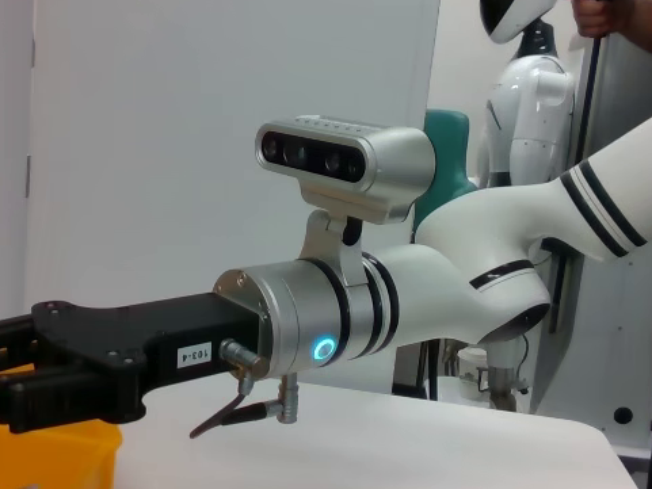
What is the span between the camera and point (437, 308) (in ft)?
1.680

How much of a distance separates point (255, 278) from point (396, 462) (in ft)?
0.999

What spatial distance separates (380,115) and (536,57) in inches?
50.50

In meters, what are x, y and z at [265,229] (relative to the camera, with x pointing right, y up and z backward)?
(-0.062, 0.015, -0.830)

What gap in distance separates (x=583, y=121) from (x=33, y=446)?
1.778 meters

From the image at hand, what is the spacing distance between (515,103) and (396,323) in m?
1.577

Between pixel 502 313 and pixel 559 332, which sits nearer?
pixel 502 313

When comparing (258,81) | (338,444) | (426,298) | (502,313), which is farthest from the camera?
(258,81)

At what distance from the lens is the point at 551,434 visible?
773 mm

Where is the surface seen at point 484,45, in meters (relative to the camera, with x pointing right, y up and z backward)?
(0.470, 0.594, -2.486)

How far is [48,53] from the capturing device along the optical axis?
0.799m

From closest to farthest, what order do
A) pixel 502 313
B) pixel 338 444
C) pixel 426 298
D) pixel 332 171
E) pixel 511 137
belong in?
pixel 332 171 < pixel 426 298 < pixel 502 313 < pixel 338 444 < pixel 511 137

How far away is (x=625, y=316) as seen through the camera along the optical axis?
2063 millimetres

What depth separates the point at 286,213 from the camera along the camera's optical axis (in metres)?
0.826

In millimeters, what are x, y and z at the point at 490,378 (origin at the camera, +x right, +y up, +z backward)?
(379, -311, -1956)

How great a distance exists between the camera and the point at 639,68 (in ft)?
6.494

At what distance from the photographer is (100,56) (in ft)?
2.618

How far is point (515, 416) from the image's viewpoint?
2.644 feet

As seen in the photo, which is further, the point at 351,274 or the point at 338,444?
the point at 338,444

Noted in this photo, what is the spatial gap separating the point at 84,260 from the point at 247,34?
0.285m

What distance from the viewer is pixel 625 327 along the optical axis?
2068 millimetres

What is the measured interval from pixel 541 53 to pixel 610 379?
0.814 meters

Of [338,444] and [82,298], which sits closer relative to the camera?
[338,444]
